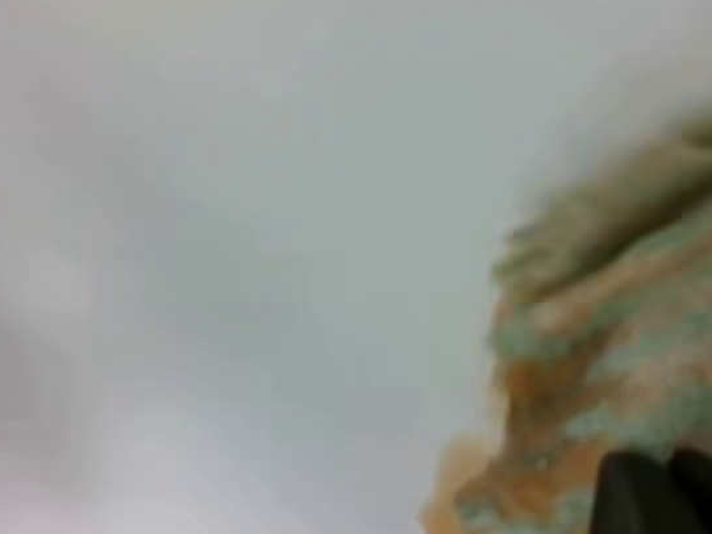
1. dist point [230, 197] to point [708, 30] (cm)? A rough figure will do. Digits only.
12
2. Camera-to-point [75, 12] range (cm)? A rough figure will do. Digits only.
23
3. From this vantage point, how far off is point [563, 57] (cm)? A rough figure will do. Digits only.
18
